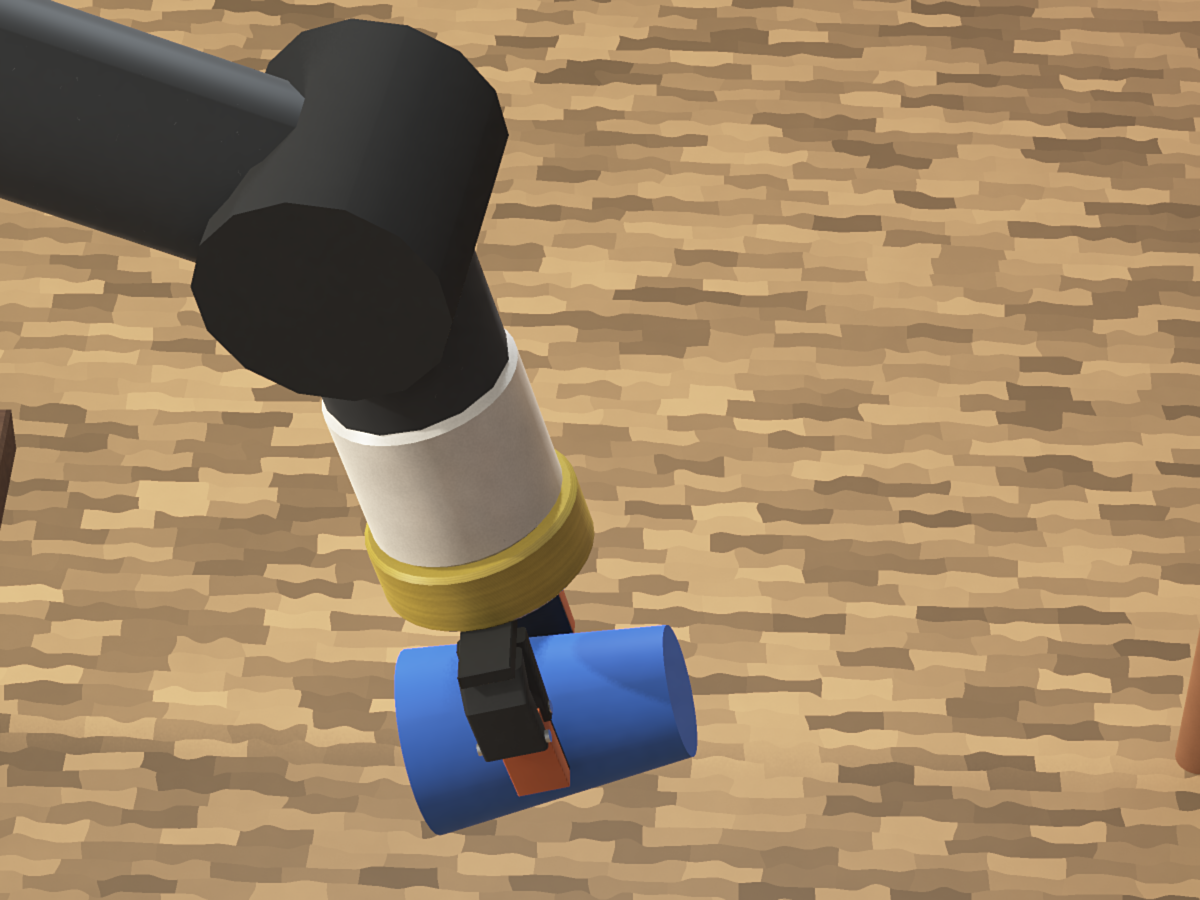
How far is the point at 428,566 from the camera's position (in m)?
1.308

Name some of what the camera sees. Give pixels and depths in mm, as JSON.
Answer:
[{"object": "cup", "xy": [594, 720], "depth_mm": 1364}]

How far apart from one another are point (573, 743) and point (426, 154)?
0.250 m

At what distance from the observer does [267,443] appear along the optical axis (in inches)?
102.85

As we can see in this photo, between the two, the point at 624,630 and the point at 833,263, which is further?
the point at 833,263

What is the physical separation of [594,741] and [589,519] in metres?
0.085

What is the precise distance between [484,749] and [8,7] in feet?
1.003

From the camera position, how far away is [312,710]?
2444mm

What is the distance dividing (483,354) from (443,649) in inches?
6.36

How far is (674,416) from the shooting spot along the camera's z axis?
8.655ft

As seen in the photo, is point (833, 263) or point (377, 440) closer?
point (377, 440)

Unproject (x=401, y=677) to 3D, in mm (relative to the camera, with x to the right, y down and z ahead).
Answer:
(-72, 83, 1380)

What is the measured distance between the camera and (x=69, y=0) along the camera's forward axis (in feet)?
9.663

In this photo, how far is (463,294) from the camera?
125.8cm

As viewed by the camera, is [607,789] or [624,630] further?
[607,789]

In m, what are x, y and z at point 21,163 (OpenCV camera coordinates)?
(-0.185, -0.092, 1.216)

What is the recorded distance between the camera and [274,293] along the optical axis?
1224 mm

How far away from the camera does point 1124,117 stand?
9.419 feet
